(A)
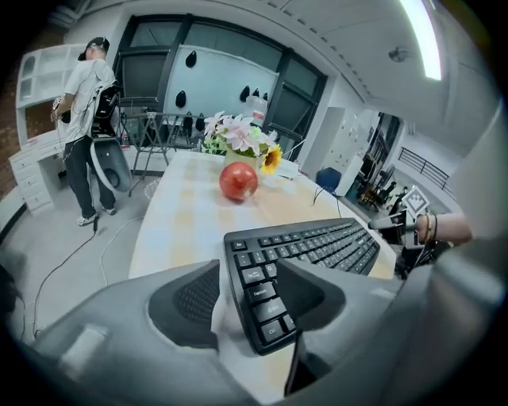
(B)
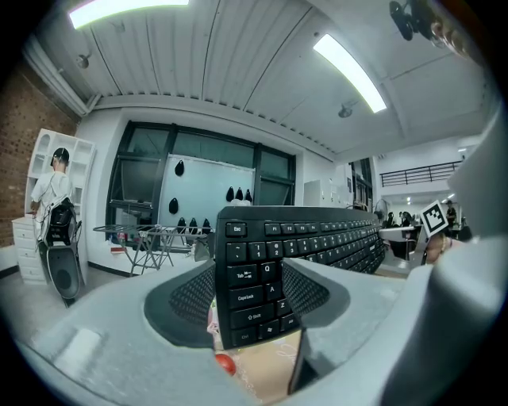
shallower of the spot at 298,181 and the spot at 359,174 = The spot at 298,181
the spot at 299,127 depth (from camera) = 2.108 m
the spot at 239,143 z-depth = 2.275 m
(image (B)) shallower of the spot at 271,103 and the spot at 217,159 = The spot at 271,103
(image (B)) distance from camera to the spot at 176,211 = 1.785 m
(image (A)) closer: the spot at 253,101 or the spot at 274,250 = The spot at 274,250
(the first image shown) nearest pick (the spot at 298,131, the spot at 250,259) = The spot at 250,259
